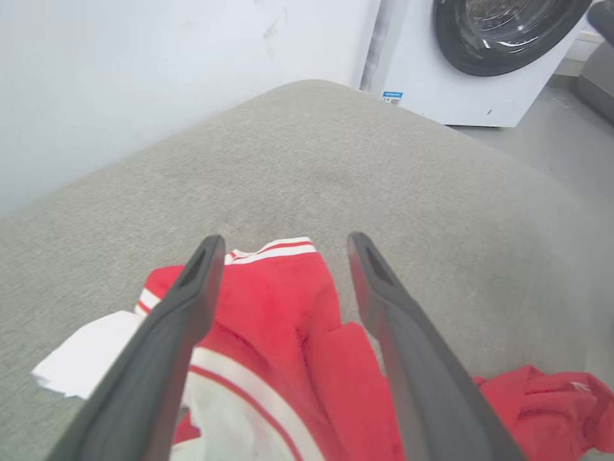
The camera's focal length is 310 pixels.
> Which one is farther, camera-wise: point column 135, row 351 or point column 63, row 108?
point column 63, row 108
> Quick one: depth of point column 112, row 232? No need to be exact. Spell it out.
twenty-eight centimetres
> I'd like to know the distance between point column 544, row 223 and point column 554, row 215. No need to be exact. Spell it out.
three centimetres
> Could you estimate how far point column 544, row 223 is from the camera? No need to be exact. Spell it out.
thirty-seven centimetres
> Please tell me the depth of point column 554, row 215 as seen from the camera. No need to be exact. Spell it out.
thirty-eight centimetres
